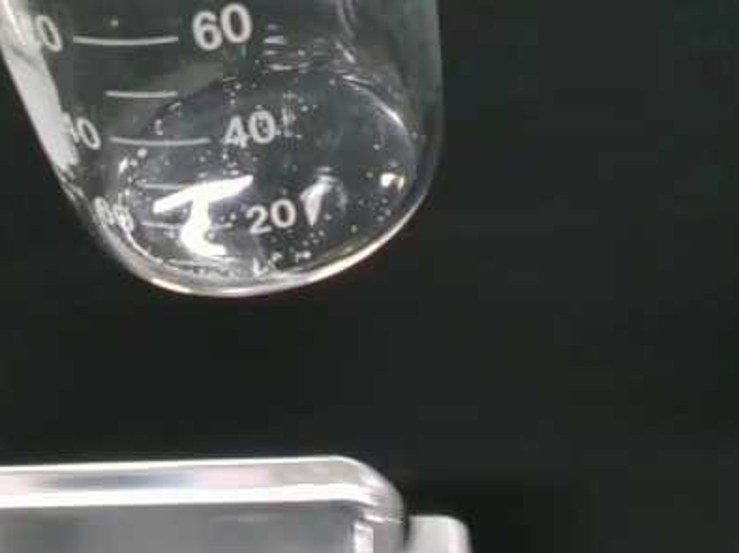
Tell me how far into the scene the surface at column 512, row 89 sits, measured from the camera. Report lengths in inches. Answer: Somewhere near 19.9 inches.
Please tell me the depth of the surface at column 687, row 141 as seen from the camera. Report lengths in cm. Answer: Depth: 46.0 centimetres.
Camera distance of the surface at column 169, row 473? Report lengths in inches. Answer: About 10.8 inches.
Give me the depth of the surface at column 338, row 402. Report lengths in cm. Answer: It's about 38.4 centimetres away.
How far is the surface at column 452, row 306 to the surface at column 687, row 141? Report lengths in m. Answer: I'd say 0.124 metres.
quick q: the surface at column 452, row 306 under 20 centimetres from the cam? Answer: No
